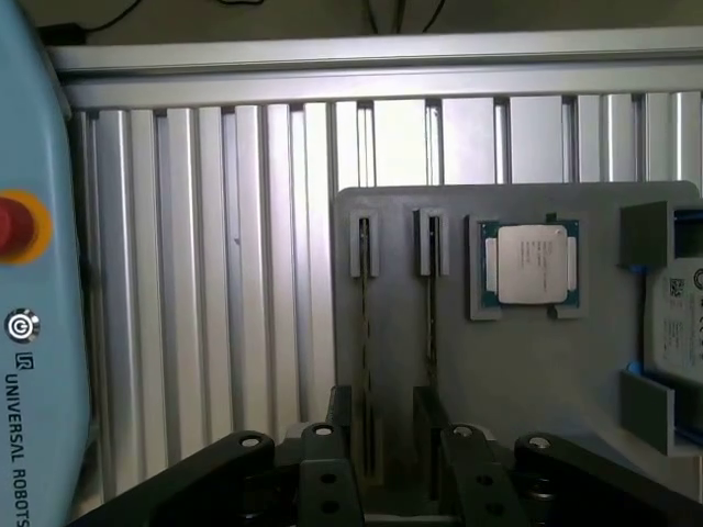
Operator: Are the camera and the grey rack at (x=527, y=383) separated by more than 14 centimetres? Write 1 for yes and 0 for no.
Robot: 1
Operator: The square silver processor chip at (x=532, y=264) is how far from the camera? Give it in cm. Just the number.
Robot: 23.1
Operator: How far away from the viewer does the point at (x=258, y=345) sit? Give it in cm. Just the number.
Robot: 25.7
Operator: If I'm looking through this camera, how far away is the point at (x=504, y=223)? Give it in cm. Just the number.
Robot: 23.6
